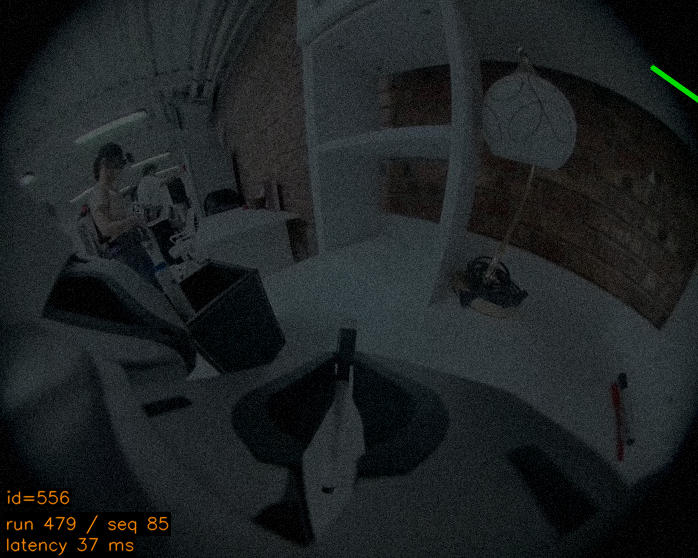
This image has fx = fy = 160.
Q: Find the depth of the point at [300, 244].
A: 115.1 centimeters
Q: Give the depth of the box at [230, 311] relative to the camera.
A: 12.2 centimeters
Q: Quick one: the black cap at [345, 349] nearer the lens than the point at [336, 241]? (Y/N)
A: Y
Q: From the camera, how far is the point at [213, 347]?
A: 10.5 centimeters
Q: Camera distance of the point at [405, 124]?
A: 38.0 centimeters
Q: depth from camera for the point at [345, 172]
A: 35.6 centimeters
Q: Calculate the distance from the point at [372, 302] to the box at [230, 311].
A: 21.0 centimeters
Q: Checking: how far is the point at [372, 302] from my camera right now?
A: 27.5 centimeters
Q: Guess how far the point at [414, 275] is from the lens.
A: 32.7 centimeters
